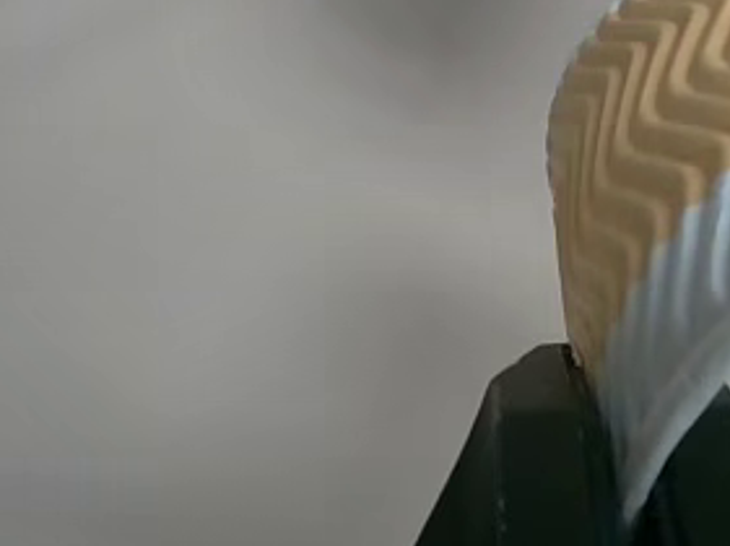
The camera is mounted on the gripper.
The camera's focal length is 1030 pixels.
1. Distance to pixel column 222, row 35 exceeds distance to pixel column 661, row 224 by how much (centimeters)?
19.8
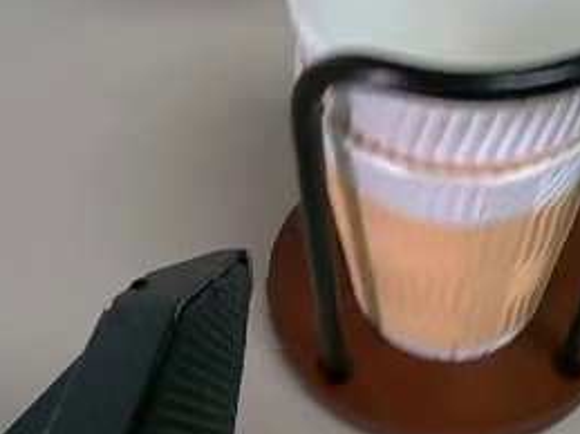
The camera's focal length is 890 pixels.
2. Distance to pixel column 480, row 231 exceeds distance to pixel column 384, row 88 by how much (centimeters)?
3.4
